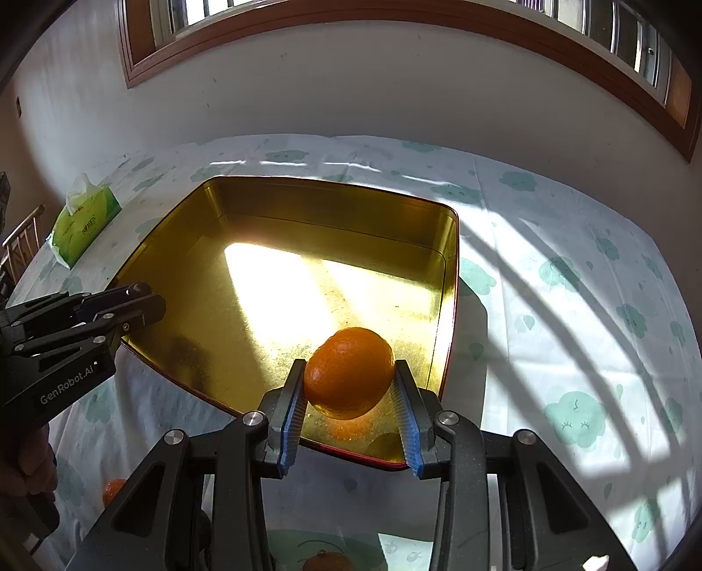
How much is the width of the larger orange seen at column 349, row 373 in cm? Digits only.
3.9
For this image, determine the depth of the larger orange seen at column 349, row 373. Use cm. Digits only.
9.7
